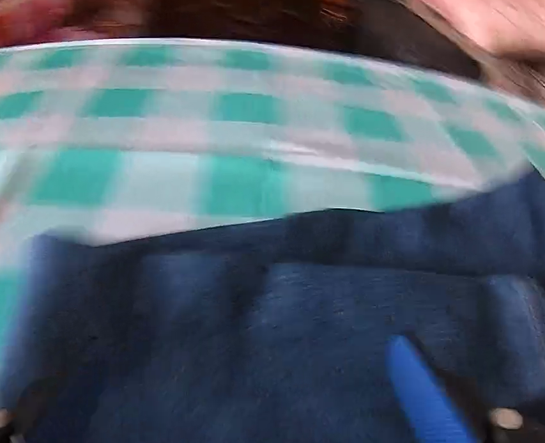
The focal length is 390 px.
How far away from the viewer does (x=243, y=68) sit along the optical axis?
399 millimetres

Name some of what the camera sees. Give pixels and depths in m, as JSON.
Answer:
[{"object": "pants", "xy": [252, 389], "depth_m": 0.143}]

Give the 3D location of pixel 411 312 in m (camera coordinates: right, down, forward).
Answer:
(0.067, 0.043, 0.178)

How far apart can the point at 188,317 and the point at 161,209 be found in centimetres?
9.0

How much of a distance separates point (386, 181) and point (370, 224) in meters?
0.07

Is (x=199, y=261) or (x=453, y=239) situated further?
(x=453, y=239)

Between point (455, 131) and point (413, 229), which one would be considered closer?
point (413, 229)

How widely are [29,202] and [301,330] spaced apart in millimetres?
184

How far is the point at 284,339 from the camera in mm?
160

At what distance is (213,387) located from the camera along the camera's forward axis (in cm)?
14.2

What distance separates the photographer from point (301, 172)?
0.27 meters

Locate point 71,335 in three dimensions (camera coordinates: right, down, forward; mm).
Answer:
(-81, 46, 140)

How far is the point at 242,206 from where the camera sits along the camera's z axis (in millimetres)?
240

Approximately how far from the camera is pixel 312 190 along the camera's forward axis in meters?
0.26

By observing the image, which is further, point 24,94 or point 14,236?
point 24,94

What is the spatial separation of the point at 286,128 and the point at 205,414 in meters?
0.24

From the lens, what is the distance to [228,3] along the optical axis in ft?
3.03

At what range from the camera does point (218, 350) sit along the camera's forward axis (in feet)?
0.50
